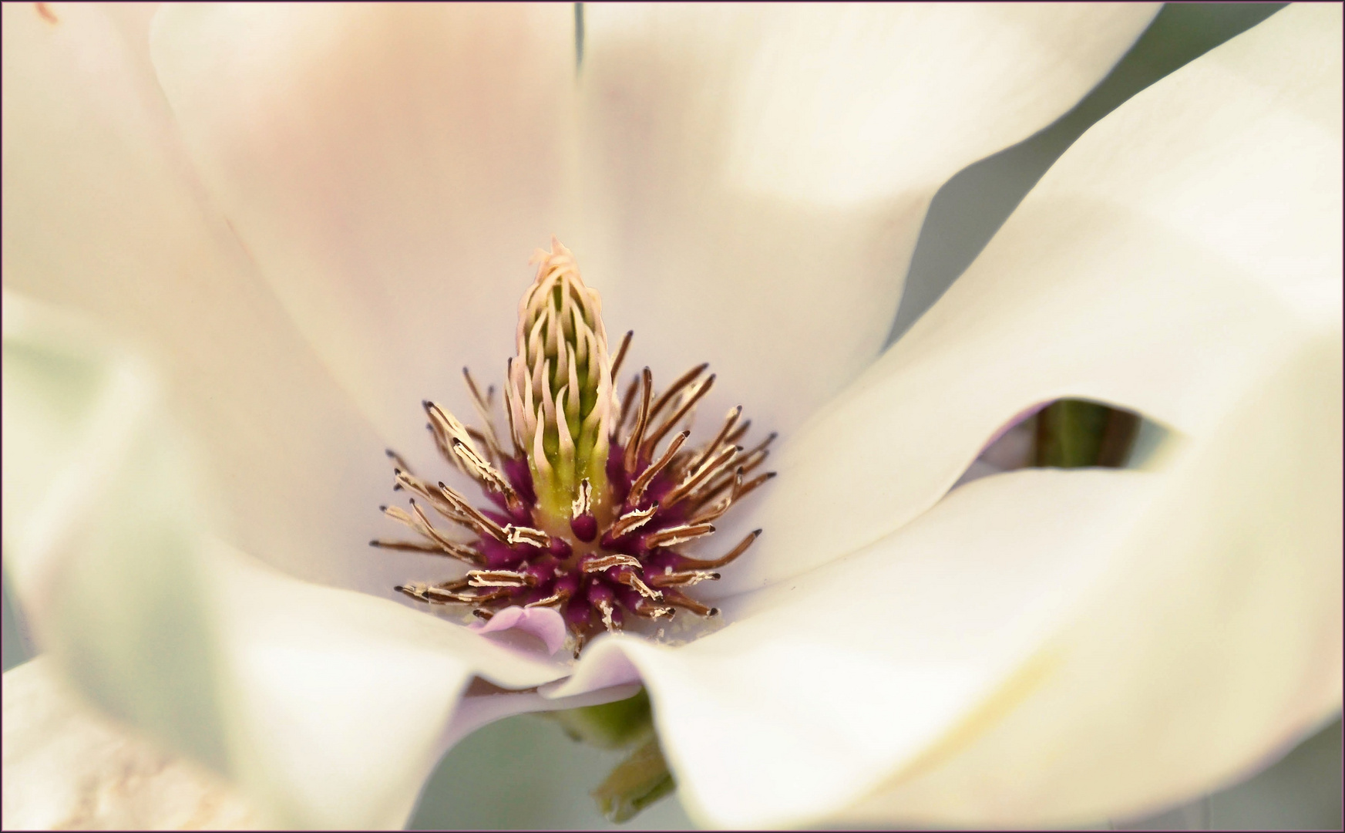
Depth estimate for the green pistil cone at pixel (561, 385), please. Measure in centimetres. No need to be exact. 11 cm
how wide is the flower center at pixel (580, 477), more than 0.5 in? Yep
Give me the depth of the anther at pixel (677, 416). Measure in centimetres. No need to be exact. 12 cm
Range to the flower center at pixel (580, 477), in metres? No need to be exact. 0.11 m
